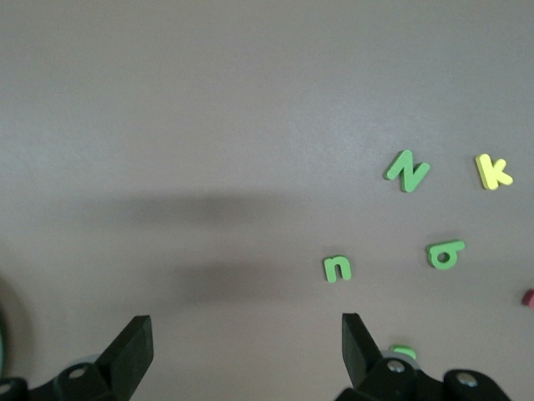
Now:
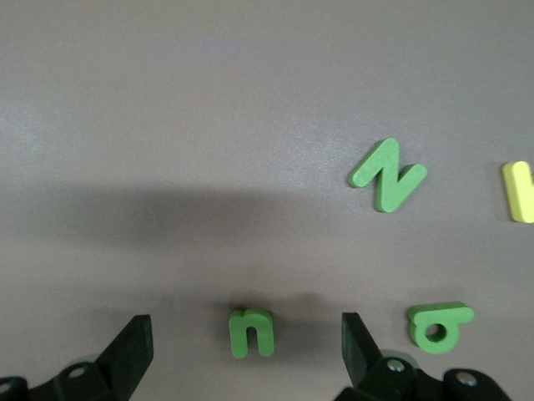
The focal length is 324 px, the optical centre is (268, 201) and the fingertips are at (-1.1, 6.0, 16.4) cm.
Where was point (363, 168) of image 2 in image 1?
[392, 168]
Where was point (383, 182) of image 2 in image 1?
[404, 175]
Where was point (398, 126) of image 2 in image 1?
[410, 141]
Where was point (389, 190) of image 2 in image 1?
[408, 179]
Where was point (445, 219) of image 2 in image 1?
[443, 192]
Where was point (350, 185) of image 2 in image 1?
[386, 178]
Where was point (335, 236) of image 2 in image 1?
[379, 209]
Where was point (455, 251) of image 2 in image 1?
[451, 209]
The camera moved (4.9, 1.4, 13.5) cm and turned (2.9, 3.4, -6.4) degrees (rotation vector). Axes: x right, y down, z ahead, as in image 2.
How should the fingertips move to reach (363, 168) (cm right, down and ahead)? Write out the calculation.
Match in image 1: (392, 168)
Lens distortion: small
Without the rotation = (392, 168) rotated by (-2.9, -3.4, 6.4) degrees = (372, 198)
Shift in y = 198 - 168 = 30 px
Pixels from centre = 198 - 201 = -3 px
Depth = (focal length × move down - pixels from centre × move ahead) / shift = (324 × 1.4 - (-3) × 13.5) / 30 = (453.6 - (-40.5)) / 30 = 494.1 / 30 = 16.5 cm
Right of the camera = (x - centre x) × depth / focal length = (363 - 268) × 16.5 / 324 = 4.8 cm
Down from the camera = (y - centre y) × depth / focal length = (168 - 201) × 16.5 / 324 = -1.7 cm
From the fingertips = (right, down, depth) - fingertips = (4.8, -1.7, 16.5) - (-1.1, 6.0, 16.4) = (5.9, -7.7, 0.1) cm
If I closed now, would that point be between the fingertips? no
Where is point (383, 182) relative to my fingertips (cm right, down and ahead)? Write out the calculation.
Match in image 1: (404, 175)
Lens distortion: small
Without the rotation = (404, 175) rotated by (-2.9, -3.4, 6.4) degrees = (383, 206)
Shift in y = 206 - 182 = 24 px
Pixels from centre = 206 - 201 = 5 px
Depth = (focal length × move down - pixels from centre × move ahead) / shift = (324 × 1.4 - 5 × 13.5) / 24 = (453.6 - 67.5) / 24 = 386.1 / 24 = 16.1 cm
Right of the camera = (x - centre x) × depth / focal length = (383 - 268) × 16.1 / 324 = 5.7 cm
Down from the camera = (y - centre y) × depth / focal length = (182 - 201) × 16.1 / 324 = -0.9 cm
From the fingertips = (right, down, depth) - fingertips = (5.7, -0.9, 16.1) - (-1.1, 6.0, 16.4) = (6.8, -6.9, -0.3) cm
If I closed now, would that point be between the fingertips? no
